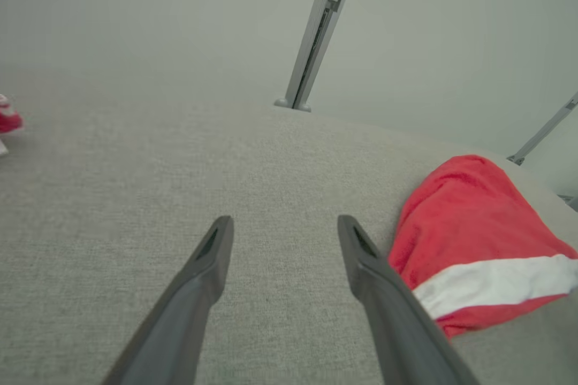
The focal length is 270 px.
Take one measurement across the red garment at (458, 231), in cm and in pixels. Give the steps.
Actual span ≈ 13.3 cm
Endpoints: (419, 186), (527, 312)
Span in the image = √((527 − 419)² + (312 − 186)²) = 166 px
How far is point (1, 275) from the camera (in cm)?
13.3
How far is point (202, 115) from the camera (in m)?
0.306
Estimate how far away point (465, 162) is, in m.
0.303
